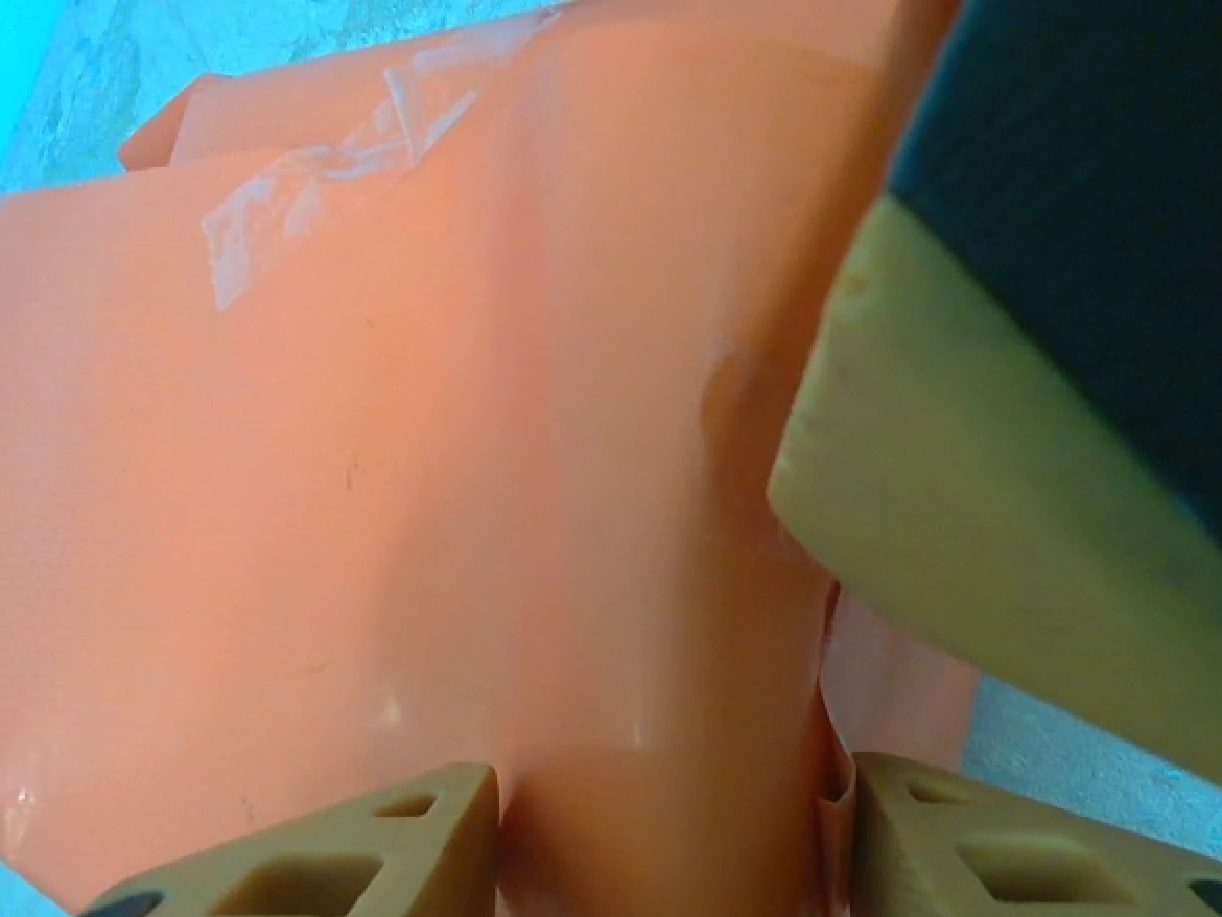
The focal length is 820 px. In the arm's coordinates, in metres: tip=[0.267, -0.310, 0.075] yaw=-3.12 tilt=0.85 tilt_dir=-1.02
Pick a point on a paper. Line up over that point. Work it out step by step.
Paper: at (525, 418)
Where the gripper would land: (667, 793)
Offset right in the image ~ -0.010 m
Offset up in the image ~ 0.042 m
Image right, in the arm's axes = (cos(yaw), sin(yaw)) = (cos(-3.12), sin(-3.12)) = (-1.000, -0.022)
Image up, in the arm's axes = (-sin(yaw), cos(yaw)) = (0.022, -1.000)
Move = offset right * image right + offset up * image up = -0.010 * (-1.000, -0.022) + 0.042 * (0.022, -1.000) = (0.011, -0.042) m
Target = tip + move = (0.267, -0.310) + (0.011, -0.042) = (0.278, -0.352) m
Distance to move = sqrt(0.011**2 + (-0.042)**2) = 0.043 m
Lined up before moving (within 0.02 m)? 0.043 >= 0.02, so no
